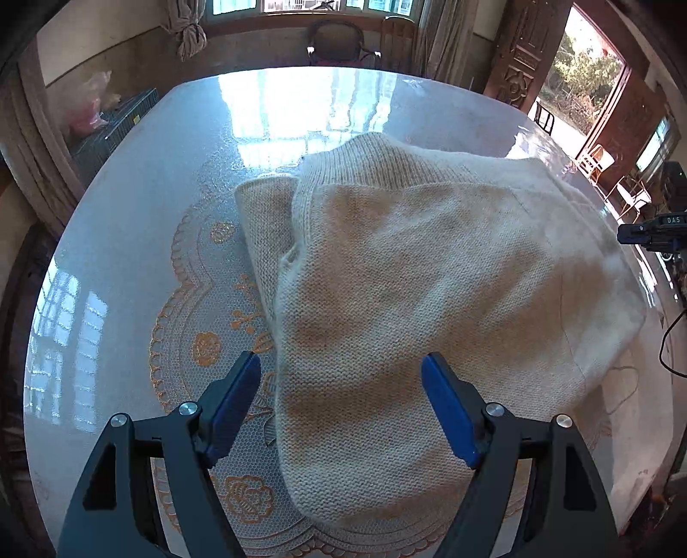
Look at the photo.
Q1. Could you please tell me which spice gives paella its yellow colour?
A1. Saffron

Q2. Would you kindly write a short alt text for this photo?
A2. A beige knitted garment lies folded between the open jaws of a gripper.

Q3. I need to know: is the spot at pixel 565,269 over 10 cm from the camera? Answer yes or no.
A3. Yes.

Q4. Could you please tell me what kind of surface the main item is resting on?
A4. A glossy, patterned tabletop

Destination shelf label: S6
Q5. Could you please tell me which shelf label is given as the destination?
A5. S6

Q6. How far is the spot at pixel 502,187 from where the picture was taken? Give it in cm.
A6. Approx. 23 cm.

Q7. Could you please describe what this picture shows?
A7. A gripper with two blue-padded fingers reaches toward a folded beige knit garment on a shiny table, with windows, curtains and an open carved door in the background.

